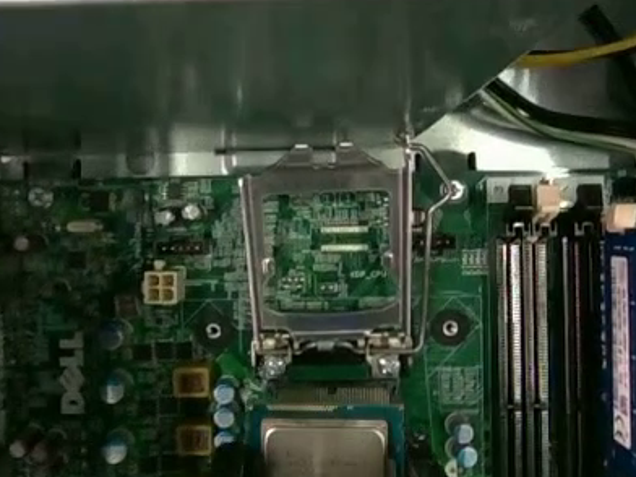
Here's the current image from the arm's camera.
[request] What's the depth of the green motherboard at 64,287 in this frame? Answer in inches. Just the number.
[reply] 8
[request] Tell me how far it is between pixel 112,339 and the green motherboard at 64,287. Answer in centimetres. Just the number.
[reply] 2
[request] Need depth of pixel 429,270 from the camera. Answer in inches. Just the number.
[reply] 8
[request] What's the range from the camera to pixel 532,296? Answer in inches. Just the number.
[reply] 8
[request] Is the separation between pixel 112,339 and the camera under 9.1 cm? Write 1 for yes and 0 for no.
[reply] 0
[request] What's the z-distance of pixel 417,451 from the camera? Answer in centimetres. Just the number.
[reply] 15
